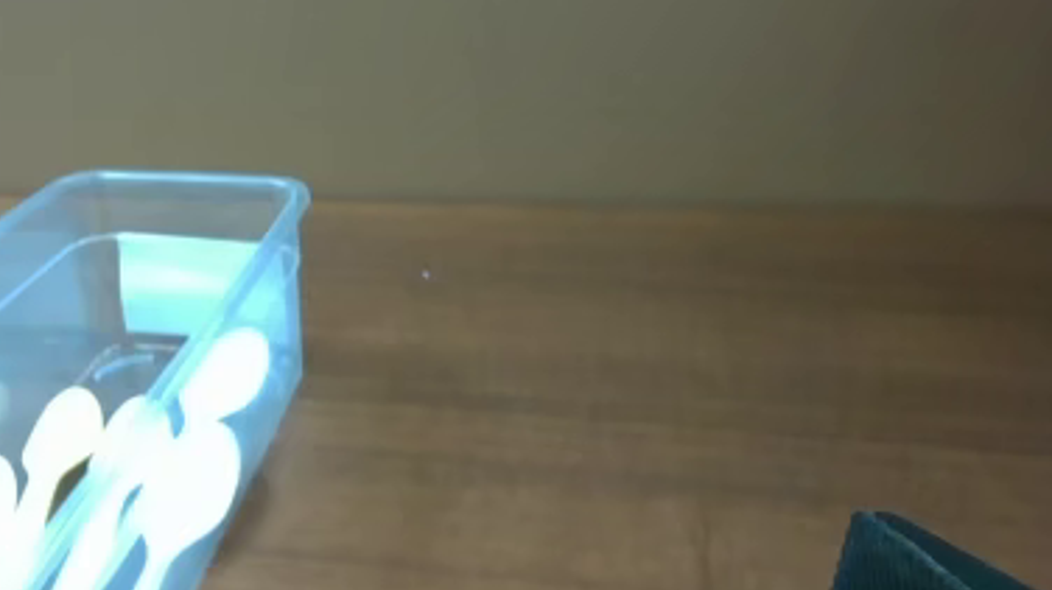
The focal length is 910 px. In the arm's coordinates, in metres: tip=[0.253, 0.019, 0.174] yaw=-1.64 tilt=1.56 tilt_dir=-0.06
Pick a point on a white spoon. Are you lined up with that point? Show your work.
White spoon: pixel (138, 432)
Spot straight below the gripper: below the image
Offset right in the image ≈ -0.079 m
Offset up in the image ≈ 0.138 m
Image right, in the arm's axes = (cos(yaw), sin(yaw)) = (cos(-1.64), sin(-1.64)) = (-0.069, -0.998)
Image up, in the arm's axes = (-sin(yaw), cos(yaw)) = (0.998, -0.069)
Move = offset right · image right + offset up · image up = -0.079 · (-0.069, -0.998) + 0.138 · (0.998, -0.069) = (0.143, 0.069) m
Target = tip + move = (0.253, 0.019) + (0.143, 0.069) = (0.396, 0.088) m
Length of the move = √(0.143² + 0.069²) = 0.159 m
Lined up (within 0.02 m)? 0.159 ≥ 0.02, so no
